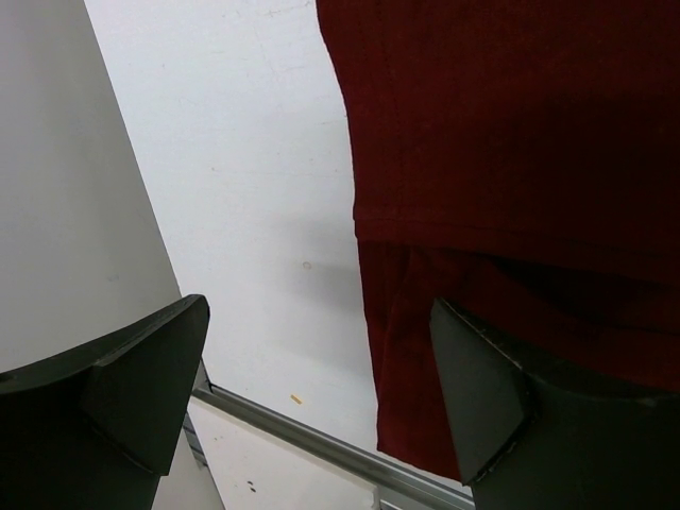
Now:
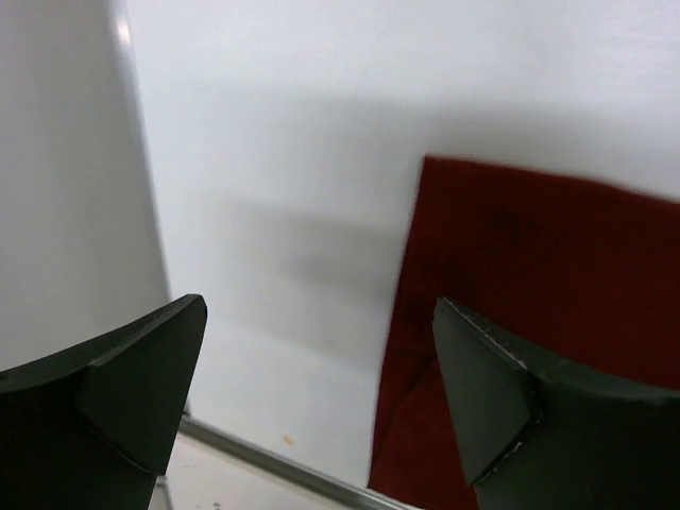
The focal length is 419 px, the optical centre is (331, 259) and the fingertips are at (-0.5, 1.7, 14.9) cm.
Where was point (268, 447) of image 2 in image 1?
[283, 413]
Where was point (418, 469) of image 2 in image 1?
[424, 421]
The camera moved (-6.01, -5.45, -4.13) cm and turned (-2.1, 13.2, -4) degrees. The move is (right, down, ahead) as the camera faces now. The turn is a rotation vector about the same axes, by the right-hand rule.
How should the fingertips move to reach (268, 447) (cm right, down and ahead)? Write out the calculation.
Match in image 1: (283, 413)
Lens distortion: small
With the camera's turn undone = (283, 413) rotated by (2.1, -13.2, 4) degrees = (171, 397)
Parallax in x = 171 - 268 = -97 px
Pixels from centre = 171 - 331 = -160 px
Depth = (focal length × move right - pixels from centre × move ahead) / parallax = (419 × (-6.01) - (-160) × (-4.13)) / (-97) = (-2518.19 - 660.8) / (-97) = -3178.99 / (-97) = 32.8 cm
Right of the camera ≈ -5.0 cm
Down from the camera ≈ 14.9 cm
From the fingertips = (right, down, depth) - fingertips = (-5.0, 14.9, 32.8) - (-0.5, 1.7, 14.9) = (-4.5, 13.2, 17.9) cm
If I closed now, would that point be between the fingertips? no
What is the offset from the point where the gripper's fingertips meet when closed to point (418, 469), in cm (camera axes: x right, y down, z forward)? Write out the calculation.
Match in image 1: (424, 421)
Lens distortion: small
With the camera's turn undone = (424, 421) rotated by (2.1, -13.2, 4) degrees = (315, 403)
Parallax in x = 315 - 418 = -103 px
Pixels from centre = 315 - 331 = -16 px
Depth = (focal length × move right - pixels from centre × move ahead) / parallax = (419 × (-6.01) - (-16) × (-4.13)) / (-103) = (-2518.19 - 66.08) / (-103) = -2584.27 / (-103) = 25.1 cm
Right of the camera = (x - centre x) × depth / focal length = (418 - 331) × 25.1 / 419 = 5.2 cm
Down from the camera = (y - centre y) × depth / focal length = (469 - 259) × 25.1 / 419 = 12.6 cm
From the fingertips = (right, down, depth) - fingertips = (5.2, 12.6, 25.1) - (-0.5, 1.7, 14.9) = (5.7, 10.9, 10.2) cm
If I closed now, would that point be between the fingertips? no
